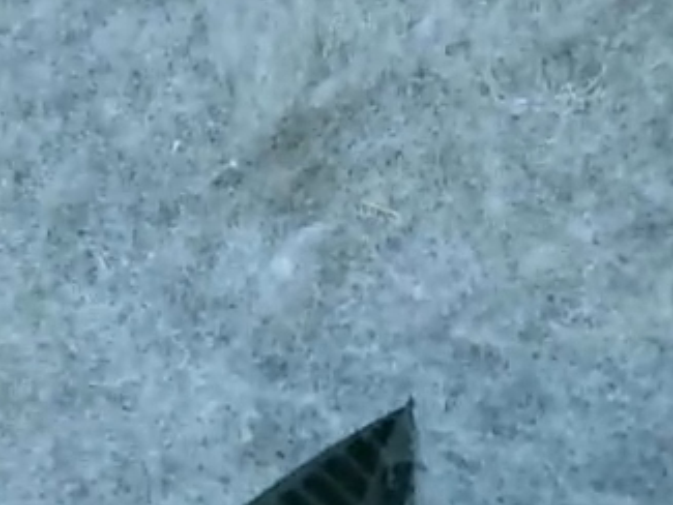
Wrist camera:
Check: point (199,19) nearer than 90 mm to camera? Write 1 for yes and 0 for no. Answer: 0
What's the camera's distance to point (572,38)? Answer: 13.1 cm
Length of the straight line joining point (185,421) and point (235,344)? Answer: 1.5 cm
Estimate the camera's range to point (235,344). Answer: 14.9 cm
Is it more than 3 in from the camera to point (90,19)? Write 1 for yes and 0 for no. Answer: 1
